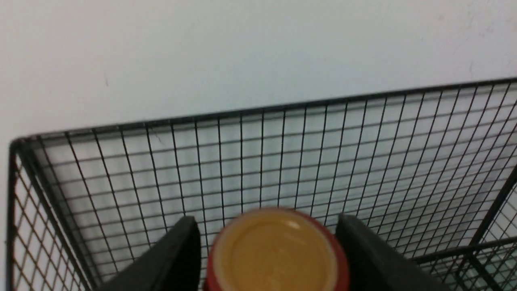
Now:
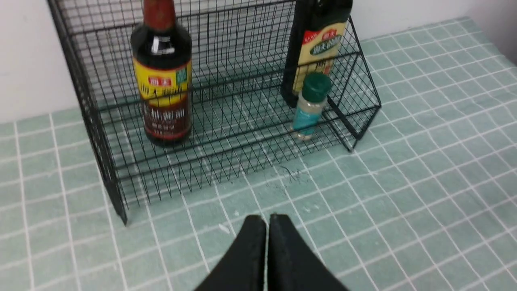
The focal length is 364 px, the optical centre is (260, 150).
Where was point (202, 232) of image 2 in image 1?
out of view
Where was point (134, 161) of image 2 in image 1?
out of view
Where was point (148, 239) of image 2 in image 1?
out of view
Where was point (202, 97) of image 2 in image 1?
out of view
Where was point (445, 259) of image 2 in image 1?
out of view
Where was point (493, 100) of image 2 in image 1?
out of view
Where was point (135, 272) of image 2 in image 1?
out of view
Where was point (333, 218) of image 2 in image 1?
out of view
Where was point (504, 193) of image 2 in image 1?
out of view
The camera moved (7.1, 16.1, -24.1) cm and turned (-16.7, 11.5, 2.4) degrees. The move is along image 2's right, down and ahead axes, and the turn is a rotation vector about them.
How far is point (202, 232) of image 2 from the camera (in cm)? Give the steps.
Same point in image 1: out of view, so can't triangulate
Estimated depth ≈ 48.3 cm
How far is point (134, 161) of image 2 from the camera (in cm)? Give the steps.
Same point in image 1: out of view, so can't triangulate
Estimated depth ≈ 52.8 cm
